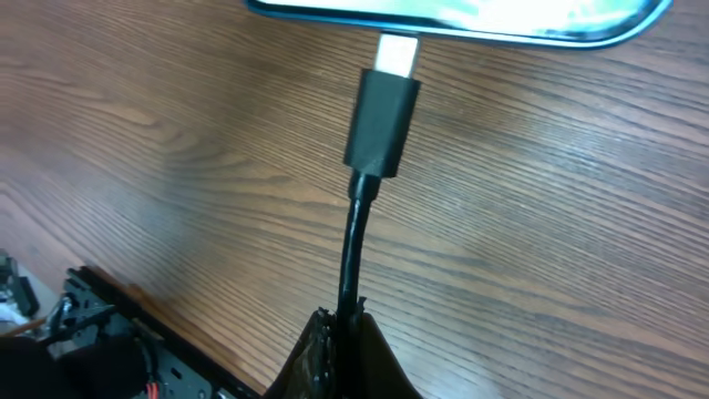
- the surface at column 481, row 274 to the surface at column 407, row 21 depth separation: 7.7 inches.
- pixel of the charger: column 381, row 116
